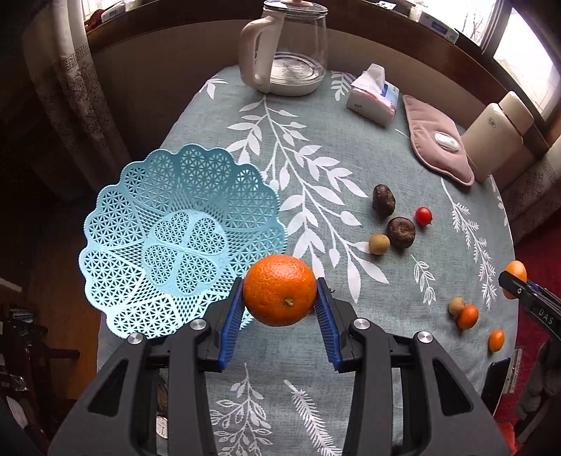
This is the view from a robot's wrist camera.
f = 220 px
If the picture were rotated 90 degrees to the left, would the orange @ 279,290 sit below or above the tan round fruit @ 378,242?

below

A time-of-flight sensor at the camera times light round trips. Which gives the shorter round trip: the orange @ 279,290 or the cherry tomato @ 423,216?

the orange

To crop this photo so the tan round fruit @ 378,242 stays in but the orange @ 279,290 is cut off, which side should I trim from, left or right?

left

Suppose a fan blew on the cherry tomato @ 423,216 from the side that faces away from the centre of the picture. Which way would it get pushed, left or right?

left

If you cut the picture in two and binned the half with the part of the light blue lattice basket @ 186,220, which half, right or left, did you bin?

left

